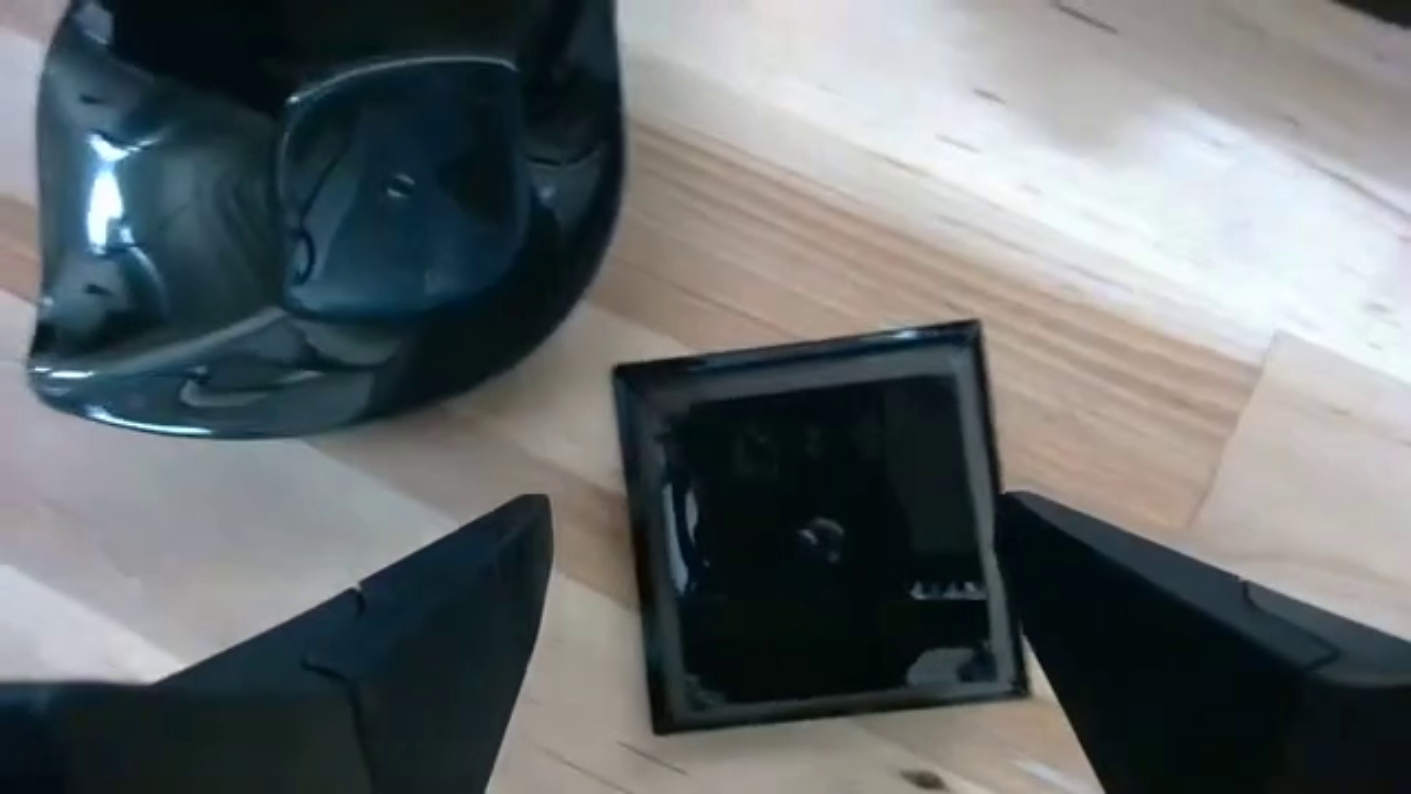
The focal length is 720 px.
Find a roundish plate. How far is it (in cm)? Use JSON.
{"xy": [334, 201], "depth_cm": 9.5}
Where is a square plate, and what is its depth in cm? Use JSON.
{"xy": [816, 519], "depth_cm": 11.8}
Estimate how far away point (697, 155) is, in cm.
12.3
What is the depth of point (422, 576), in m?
0.08
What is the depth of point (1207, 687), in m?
0.07
